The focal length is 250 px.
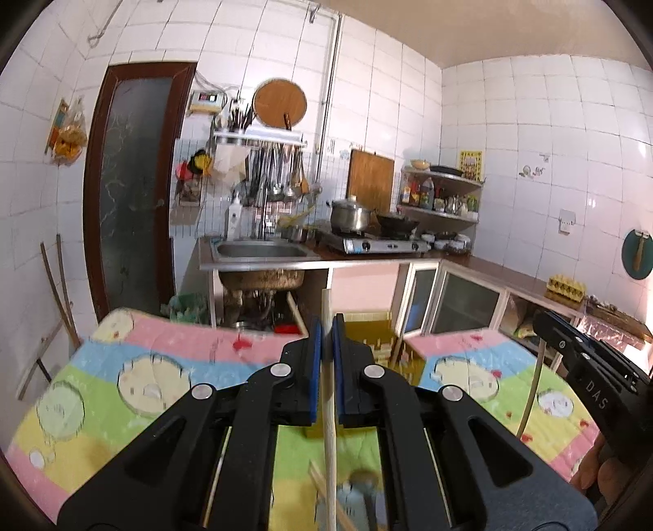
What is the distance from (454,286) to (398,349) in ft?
4.81

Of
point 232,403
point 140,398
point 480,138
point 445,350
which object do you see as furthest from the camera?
point 480,138

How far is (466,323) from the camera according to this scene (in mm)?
1498

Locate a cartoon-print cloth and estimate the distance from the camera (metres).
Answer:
[134,379], 0.294 metres

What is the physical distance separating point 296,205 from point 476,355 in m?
1.39

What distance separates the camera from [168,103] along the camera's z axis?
3.535 feet

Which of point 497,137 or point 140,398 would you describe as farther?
point 497,137

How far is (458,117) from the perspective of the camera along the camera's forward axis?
195.2 centimetres

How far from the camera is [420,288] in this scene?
1654 mm

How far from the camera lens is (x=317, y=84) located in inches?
57.90

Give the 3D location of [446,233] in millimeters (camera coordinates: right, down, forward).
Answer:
(1116, -252, 2155)

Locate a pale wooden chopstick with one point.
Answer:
(329,429)

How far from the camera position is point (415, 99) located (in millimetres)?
1915

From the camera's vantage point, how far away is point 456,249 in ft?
6.06

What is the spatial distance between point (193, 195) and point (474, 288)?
1.77 meters

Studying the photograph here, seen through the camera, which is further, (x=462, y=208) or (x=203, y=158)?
(x=462, y=208)

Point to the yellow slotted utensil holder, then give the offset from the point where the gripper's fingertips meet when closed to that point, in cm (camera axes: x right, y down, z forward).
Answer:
(367, 331), offset (5.9, 6.7, 21.5)

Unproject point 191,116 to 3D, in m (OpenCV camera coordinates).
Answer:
(-0.804, -0.859, 1.171)

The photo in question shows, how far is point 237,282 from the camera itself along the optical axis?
3.687ft

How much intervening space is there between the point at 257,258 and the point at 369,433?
0.93 metres
